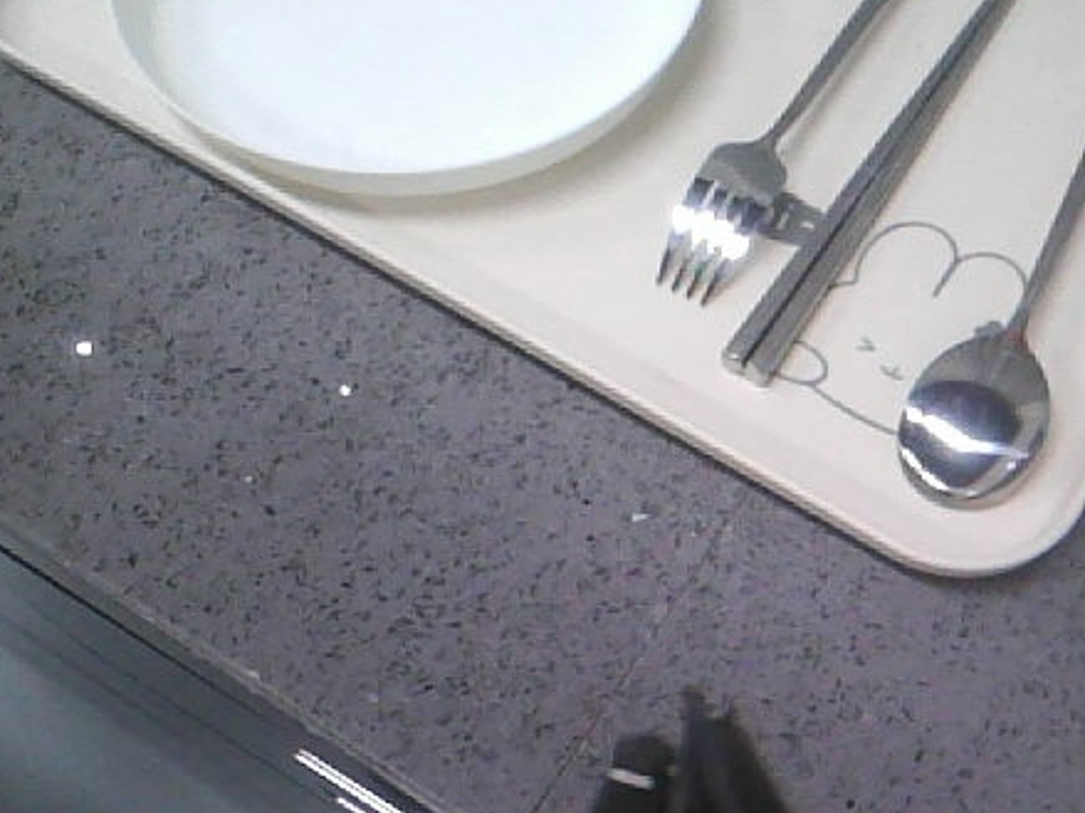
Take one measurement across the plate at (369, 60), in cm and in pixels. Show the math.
Real span ≈ 16.1 cm
Opposite edges: (137, 59), (668, 59)
Apparent span = 668 − 137 = 531 px
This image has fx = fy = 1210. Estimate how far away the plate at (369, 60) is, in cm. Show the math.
Distance from the camera = focal length × real span ÷ apparent span = 1210 × 16.1 ÷ 531 = 36.7 cm
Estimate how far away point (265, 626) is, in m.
0.30
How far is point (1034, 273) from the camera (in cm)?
34.9
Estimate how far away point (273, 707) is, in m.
0.29
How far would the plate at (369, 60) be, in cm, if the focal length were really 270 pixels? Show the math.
Distance from the camera = focal length × real span ÷ apparent span = 270 × 16.1 ÷ 531 = 8.2 cm
